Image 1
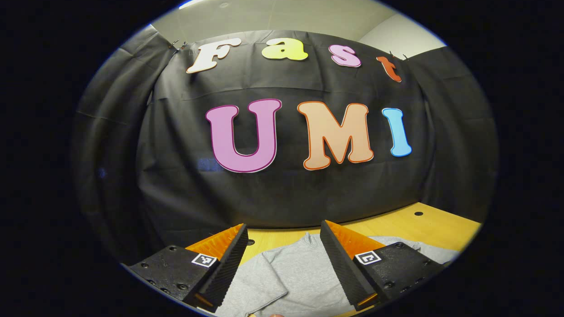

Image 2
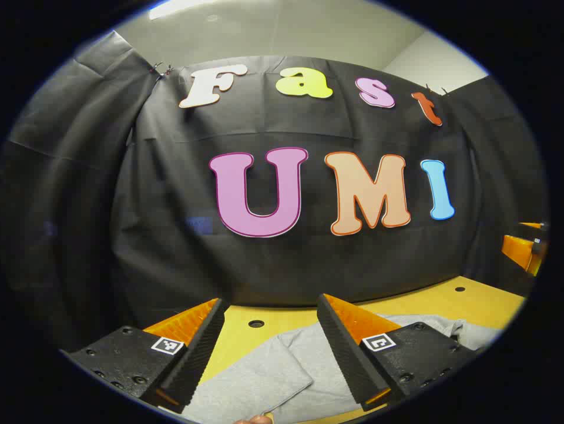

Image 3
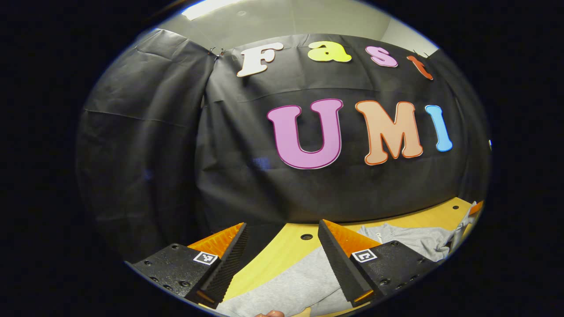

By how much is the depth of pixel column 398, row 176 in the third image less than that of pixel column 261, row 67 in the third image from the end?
3.3 inches
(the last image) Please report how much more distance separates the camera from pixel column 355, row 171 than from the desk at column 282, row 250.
about 4.1 inches
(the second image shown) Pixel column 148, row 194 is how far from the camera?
about 21.8 inches
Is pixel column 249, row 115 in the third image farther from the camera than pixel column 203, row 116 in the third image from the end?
yes
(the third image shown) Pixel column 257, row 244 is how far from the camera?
about 24.2 inches
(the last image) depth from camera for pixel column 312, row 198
about 23.3 inches
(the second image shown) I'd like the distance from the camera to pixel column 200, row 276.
about 23.2 inches
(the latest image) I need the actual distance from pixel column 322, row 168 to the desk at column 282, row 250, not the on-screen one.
about 16.0 inches
